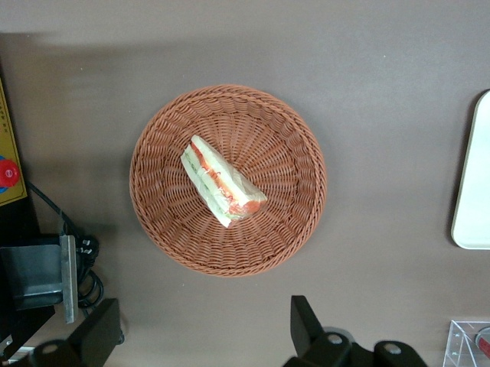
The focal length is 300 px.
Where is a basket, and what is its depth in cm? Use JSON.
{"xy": [152, 145], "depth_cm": 44.5}
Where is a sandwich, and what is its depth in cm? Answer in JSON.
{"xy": [221, 181], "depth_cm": 39.6}
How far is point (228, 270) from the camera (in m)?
0.480
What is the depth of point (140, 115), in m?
0.479
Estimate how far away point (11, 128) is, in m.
0.471
